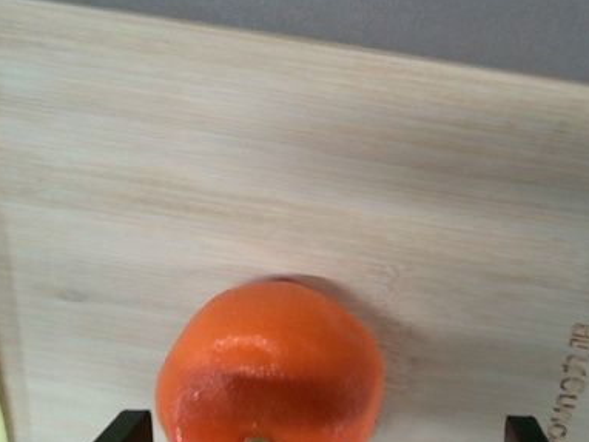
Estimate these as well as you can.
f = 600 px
Input: What's the depth of point (583, 59) in this frame?
Output: Depth: 19.7 cm.
Input: Do you think point (56, 321) or point (310, 50) is closer to the camera?
Output: point (310, 50)
Input: Quick check: how far is point (583, 59) from point (16, 13)?
Output: roughly 19.6 cm
Input: What is the depth value of point (578, 73)?
Output: Estimated at 19.9 cm.
Input: Between point (578, 73) and point (56, 321), how far is it?
Output: Somewhere around 21.8 cm.
Input: What's the depth to point (16, 13)?
Output: 21.5 cm.
